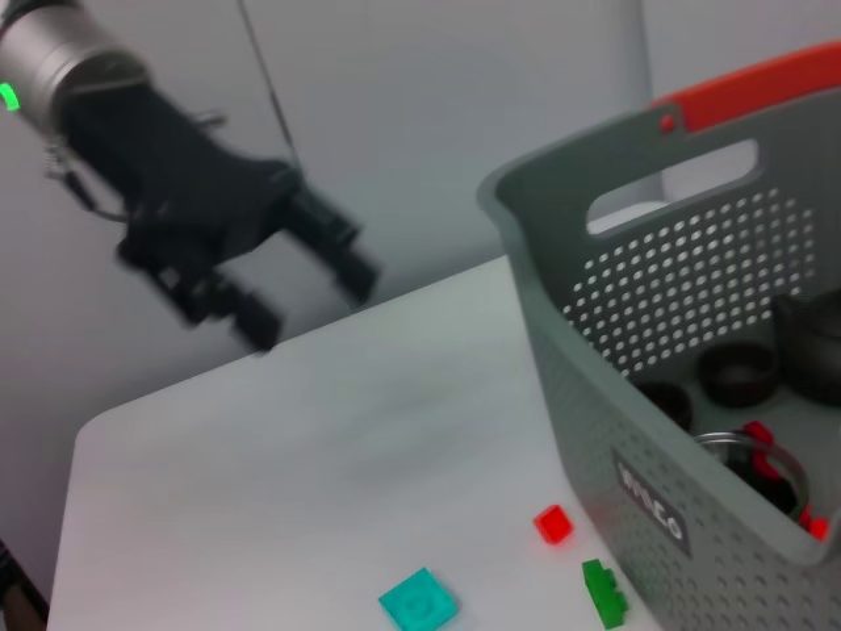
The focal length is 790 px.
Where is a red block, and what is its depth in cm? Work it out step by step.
Pixel: (553, 523)
Edges: (544, 511), (564, 539)
Apparent span = √((564 − 544)² + (539 − 511)²) = 34 px
True span ≈ 1.9 cm
Distance = focal length × true span / apparent span = 790 × 1.9 / 34 = 44.1 cm
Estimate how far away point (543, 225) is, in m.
0.443
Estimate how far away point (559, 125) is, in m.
0.757
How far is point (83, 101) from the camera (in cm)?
39.7
